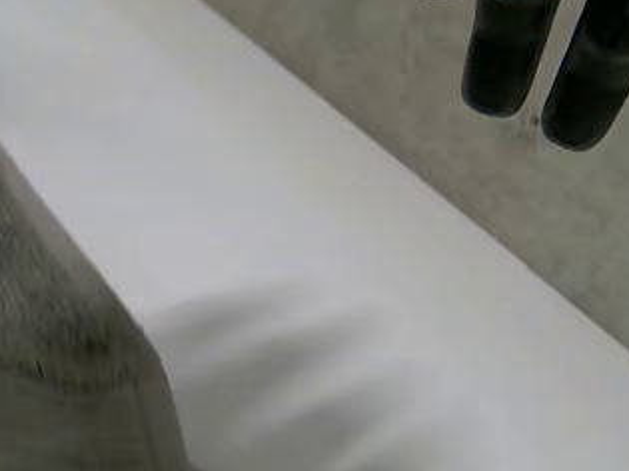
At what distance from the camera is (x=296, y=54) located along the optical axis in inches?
24.68

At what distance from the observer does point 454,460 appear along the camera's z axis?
0.285 metres

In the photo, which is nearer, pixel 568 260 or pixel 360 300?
pixel 360 300

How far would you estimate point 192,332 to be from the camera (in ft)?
0.853

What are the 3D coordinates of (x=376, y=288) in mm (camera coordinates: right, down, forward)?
(29, 25, 372)

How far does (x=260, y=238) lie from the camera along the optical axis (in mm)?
348

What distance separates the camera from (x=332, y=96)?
613 mm

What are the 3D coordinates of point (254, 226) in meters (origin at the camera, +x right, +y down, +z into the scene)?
(-0.027, -0.004, 0.354)

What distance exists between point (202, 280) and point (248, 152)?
0.486ft

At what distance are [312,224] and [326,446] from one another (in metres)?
0.162

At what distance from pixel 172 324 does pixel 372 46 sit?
387 mm

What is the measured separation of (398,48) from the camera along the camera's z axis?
586mm

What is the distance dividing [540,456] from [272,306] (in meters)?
0.130

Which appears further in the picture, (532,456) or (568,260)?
(568,260)

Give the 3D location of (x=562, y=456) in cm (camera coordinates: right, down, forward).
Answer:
(10.7, 9.5, 33.8)

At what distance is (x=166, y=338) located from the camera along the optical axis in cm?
25.0

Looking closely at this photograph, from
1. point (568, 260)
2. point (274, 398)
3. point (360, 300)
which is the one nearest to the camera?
point (274, 398)

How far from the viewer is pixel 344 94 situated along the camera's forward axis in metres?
0.609

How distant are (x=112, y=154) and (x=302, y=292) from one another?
3.91 inches

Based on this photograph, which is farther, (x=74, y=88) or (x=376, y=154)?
(x=376, y=154)

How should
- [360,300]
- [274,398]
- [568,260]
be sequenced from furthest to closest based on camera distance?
[568,260] > [360,300] > [274,398]

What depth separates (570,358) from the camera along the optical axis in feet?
1.453

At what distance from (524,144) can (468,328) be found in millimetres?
195
